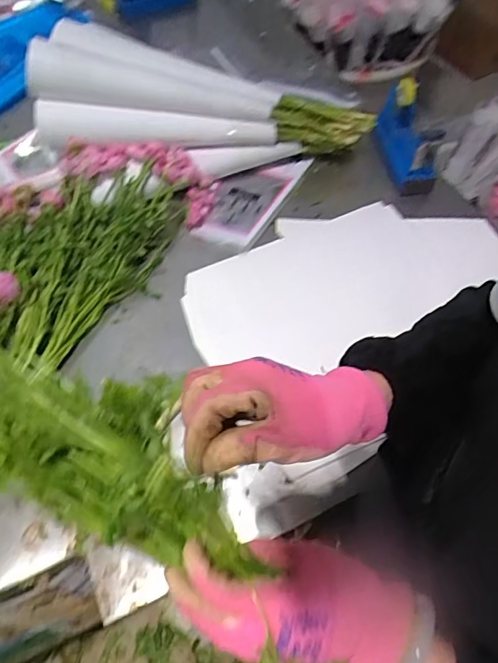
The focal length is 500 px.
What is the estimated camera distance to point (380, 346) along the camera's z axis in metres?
0.365

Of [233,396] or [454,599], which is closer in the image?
[233,396]

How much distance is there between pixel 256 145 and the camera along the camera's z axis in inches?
36.90

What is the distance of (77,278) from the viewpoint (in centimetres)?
80.3

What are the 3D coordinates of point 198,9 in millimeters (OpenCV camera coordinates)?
(-144, -912, 1407)

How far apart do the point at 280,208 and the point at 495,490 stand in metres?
0.651

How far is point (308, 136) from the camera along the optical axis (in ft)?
3.065

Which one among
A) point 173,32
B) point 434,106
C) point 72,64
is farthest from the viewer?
point 434,106

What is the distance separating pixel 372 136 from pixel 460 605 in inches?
33.96

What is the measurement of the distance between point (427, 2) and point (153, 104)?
4.668ft

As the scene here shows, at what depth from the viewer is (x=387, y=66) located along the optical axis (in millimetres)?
1854

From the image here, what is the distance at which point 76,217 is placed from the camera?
86.0 cm

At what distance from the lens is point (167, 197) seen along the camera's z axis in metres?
0.896

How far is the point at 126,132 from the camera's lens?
962mm

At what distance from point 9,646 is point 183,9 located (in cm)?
159.1

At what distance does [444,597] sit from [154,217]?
702 millimetres

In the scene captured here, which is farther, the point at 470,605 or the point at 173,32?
the point at 173,32

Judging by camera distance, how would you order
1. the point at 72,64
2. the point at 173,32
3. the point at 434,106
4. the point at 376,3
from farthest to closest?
1. the point at 434,106
2. the point at 376,3
3. the point at 173,32
4. the point at 72,64

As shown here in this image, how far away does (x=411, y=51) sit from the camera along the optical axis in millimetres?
1868

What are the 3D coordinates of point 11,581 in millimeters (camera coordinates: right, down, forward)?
(-296, 313, 623)

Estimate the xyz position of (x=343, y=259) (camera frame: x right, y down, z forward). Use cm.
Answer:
(17.4, -13.2, 91.3)

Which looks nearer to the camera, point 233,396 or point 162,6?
point 233,396

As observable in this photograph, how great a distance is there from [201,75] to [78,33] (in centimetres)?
24.0
